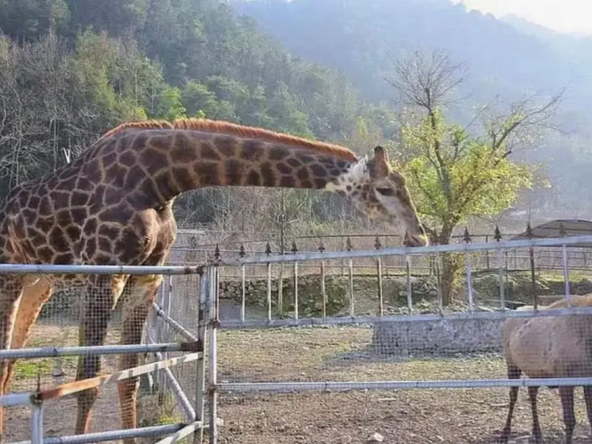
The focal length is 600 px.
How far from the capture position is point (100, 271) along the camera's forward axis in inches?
111

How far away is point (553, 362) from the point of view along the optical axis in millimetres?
4969

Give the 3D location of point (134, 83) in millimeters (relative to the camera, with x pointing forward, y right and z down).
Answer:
(34410, -9245, -7893)

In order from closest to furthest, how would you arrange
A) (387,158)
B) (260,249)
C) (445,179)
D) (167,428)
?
(167,428) → (387,158) → (445,179) → (260,249)

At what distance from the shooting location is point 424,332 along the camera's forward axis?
31.6ft

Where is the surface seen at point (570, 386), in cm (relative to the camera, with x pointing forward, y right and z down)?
(456, 208, 125)

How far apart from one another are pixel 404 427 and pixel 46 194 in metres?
3.53

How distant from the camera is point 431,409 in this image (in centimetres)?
575

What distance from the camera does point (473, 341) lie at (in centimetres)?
961

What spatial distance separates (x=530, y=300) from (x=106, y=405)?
13084 millimetres

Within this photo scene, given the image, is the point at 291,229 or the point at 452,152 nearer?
the point at 452,152

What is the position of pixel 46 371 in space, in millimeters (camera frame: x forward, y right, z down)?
(7700, -3194, 1916)

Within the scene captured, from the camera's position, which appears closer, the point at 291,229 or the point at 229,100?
the point at 291,229

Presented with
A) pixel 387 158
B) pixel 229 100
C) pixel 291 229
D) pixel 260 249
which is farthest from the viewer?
pixel 229 100

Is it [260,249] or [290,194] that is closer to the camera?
[260,249]

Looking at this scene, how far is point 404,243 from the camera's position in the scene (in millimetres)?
4068

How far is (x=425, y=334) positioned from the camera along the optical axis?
31.6 feet

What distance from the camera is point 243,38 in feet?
184

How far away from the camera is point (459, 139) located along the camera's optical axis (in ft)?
55.6

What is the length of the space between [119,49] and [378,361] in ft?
109

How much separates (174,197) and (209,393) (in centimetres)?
151

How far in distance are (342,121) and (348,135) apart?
7.07 meters

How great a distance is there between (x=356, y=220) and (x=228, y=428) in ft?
77.6
